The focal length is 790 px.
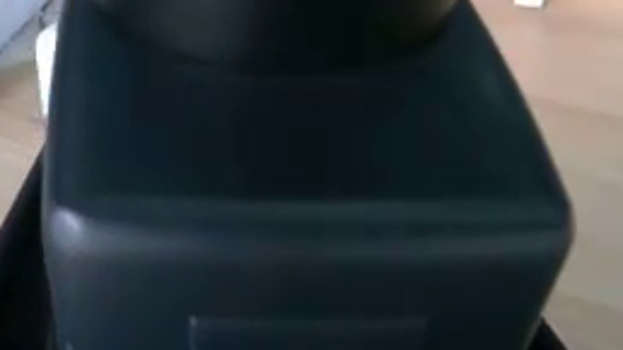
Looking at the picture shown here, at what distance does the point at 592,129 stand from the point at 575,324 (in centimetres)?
14.7

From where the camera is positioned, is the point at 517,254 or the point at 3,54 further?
the point at 3,54

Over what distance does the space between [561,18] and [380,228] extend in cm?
52.5

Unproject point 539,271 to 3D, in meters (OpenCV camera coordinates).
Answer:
(0.016, 0.007, 0.059)

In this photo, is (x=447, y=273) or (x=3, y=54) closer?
(x=447, y=273)

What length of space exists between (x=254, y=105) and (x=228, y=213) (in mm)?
11

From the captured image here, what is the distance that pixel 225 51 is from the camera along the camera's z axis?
62 millimetres

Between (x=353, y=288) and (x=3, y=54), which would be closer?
(x=353, y=288)

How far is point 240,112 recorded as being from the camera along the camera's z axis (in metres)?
0.060

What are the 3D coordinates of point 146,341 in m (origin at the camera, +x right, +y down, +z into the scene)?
(-0.012, 0.013, 0.058)

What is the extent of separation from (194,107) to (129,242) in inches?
0.50

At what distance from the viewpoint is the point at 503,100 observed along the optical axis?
6.6cm

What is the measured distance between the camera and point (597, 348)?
300mm

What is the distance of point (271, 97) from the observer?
0.202 feet

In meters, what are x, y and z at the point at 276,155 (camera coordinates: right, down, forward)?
(-0.003, -0.001, 0.057)

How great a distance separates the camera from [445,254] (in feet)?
0.184

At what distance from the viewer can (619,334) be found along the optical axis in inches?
12.05

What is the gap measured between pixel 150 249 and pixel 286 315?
11 millimetres

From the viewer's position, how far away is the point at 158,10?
0.203ft

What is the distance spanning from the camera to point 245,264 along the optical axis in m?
0.054
